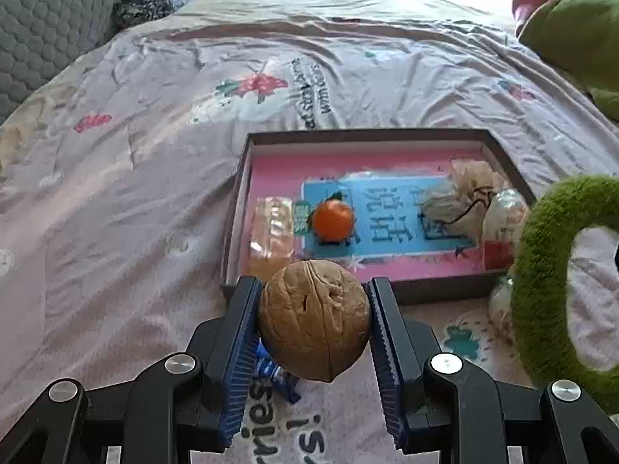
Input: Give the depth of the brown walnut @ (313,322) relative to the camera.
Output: Depth: 97 mm.
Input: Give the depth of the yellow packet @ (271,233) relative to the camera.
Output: Depth: 342 mm.
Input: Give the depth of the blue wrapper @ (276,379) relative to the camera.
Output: Depth: 240 mm.
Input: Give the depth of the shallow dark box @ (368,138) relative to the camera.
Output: Depth: 480 mm.
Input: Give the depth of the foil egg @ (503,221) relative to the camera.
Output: Depth: 308 mm.
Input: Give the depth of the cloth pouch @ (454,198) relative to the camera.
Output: Depth: 377 mm.
